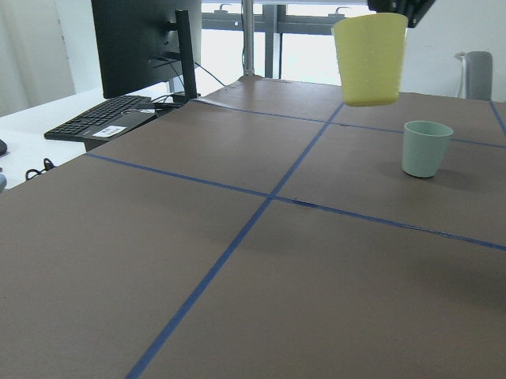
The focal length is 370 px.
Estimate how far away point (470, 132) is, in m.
0.862
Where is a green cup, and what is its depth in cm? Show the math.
Pixel: (425, 142)
Edge pixels: (425, 176), (429, 121)
Apparent size = √((429 − 425)² + (176 − 121)²) = 55 px
Physical size ≈ 10.0 cm
Distance = focal length × physical size ÷ apparent size = 370 × 10.0 ÷ 55 = 67.3 cm
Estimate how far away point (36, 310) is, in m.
0.385
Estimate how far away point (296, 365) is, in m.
0.330
